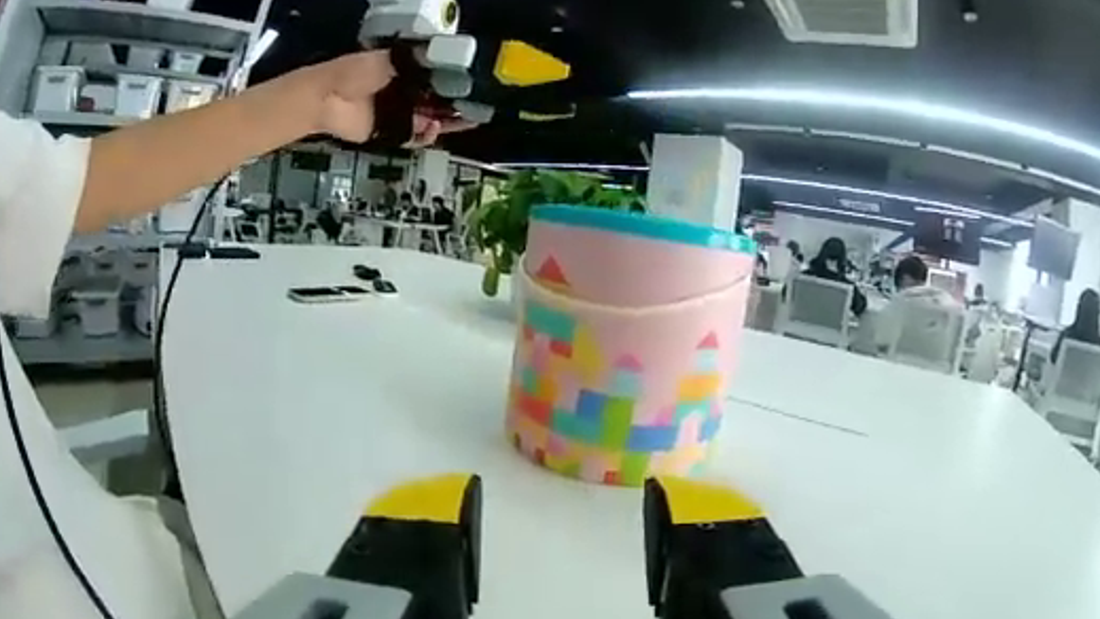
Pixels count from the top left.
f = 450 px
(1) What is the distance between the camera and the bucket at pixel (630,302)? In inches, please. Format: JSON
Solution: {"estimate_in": 11.6}
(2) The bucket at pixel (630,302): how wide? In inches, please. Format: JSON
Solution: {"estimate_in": 6.8}
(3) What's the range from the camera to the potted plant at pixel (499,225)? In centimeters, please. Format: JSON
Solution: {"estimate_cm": 78.6}
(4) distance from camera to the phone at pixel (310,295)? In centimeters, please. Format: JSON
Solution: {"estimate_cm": 74.5}
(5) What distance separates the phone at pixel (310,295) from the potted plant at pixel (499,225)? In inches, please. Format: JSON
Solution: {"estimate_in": 14.9}
